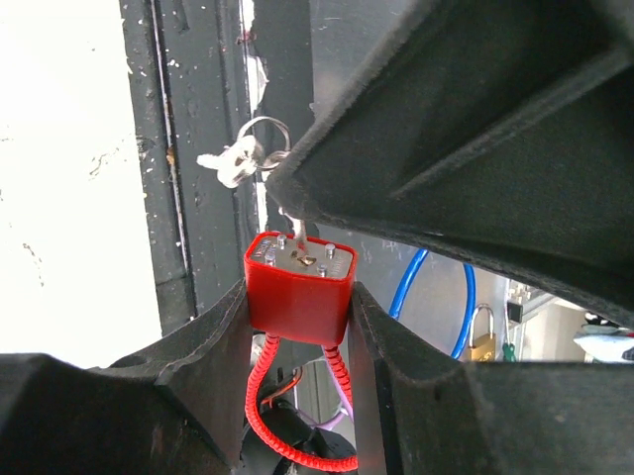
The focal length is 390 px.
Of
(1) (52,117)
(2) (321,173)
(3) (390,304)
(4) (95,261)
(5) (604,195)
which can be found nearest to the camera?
(5) (604,195)

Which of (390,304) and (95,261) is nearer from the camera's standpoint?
(95,261)

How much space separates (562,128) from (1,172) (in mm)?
273

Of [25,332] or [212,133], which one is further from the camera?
[212,133]

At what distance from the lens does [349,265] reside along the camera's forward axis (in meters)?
0.115

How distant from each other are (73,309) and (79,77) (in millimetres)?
148

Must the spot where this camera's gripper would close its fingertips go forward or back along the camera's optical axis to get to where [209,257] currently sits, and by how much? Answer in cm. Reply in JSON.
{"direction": "forward", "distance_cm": 16.1}

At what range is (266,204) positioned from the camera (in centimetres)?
32.8

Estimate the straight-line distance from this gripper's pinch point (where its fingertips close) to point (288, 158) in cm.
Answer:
6.7

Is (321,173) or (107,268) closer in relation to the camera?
(321,173)

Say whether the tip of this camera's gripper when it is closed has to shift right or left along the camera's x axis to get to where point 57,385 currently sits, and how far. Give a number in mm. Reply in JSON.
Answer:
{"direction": "left", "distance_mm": 19}

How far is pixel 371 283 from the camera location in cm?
42.8

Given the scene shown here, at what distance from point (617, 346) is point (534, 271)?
173.1 cm

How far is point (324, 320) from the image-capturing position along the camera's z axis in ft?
0.393

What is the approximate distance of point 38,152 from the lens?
9.01 inches

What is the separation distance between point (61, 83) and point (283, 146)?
0.159m

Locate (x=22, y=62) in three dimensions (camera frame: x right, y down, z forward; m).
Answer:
(-0.168, -0.102, 0.217)

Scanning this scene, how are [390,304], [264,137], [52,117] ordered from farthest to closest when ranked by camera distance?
[390,304]
[264,137]
[52,117]

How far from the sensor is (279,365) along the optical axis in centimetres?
36.5

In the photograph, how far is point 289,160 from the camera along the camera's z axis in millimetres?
94

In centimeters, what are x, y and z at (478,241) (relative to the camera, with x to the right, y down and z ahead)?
(3.3, 0.0, 7.9)

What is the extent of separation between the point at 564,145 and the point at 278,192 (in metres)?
0.063

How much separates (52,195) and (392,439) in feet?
0.845

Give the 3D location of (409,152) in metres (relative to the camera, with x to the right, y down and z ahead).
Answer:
(0.018, -0.018, 0.077)

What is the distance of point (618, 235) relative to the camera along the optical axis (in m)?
0.066

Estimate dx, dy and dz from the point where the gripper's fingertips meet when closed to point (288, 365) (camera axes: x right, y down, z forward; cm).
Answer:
(-2.3, 10.0, 22.4)

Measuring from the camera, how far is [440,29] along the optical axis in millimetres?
62
